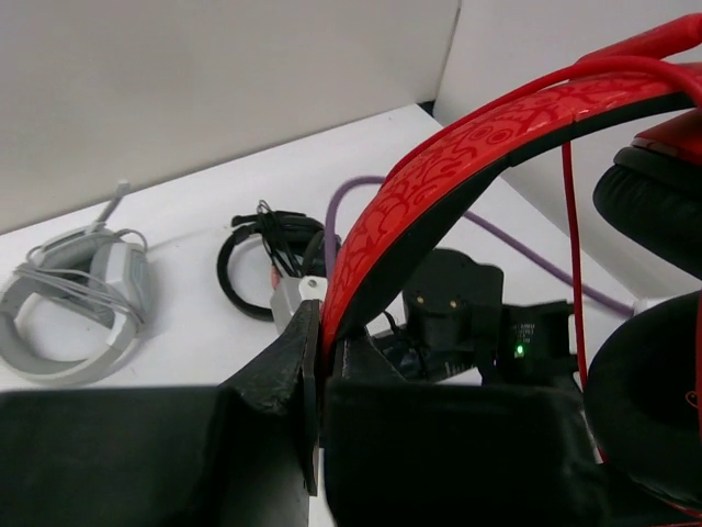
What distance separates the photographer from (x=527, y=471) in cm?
3.1

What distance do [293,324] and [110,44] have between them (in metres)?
0.59

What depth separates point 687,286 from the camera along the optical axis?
68.6 cm

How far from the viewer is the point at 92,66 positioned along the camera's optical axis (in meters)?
0.55

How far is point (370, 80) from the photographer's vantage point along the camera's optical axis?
0.85 metres

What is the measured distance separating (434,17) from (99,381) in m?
0.83

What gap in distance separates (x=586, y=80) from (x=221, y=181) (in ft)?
2.40

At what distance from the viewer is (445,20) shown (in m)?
0.83

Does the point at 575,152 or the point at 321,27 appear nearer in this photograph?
the point at 321,27

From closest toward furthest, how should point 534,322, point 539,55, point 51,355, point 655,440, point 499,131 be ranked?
1. point 499,131
2. point 655,440
3. point 534,322
4. point 51,355
5. point 539,55

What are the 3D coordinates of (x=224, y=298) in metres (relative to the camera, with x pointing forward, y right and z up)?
(0.630, -0.185, -0.045)

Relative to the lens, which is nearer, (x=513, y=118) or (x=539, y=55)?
(x=513, y=118)

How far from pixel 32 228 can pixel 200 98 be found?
1.085 feet

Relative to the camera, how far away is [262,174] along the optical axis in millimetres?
788

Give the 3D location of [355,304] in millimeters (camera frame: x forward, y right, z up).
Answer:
(113, 1, -10)

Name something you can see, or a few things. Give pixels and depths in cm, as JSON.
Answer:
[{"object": "red headband", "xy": [439, 177], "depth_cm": 10.3}]

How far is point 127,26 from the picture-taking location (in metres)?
0.54

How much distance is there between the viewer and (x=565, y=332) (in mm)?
321
